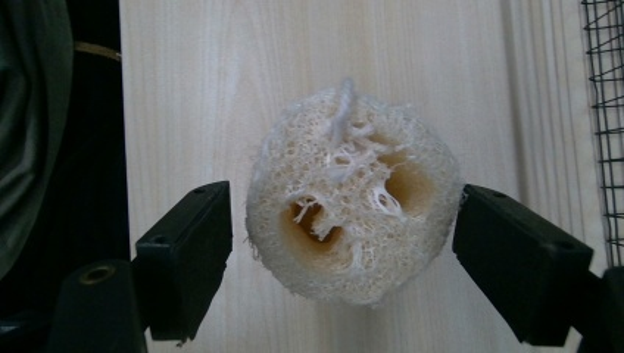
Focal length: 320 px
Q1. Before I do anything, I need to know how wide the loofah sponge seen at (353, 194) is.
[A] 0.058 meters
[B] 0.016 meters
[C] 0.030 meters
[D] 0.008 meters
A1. A

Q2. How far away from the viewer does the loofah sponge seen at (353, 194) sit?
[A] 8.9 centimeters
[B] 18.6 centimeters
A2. A

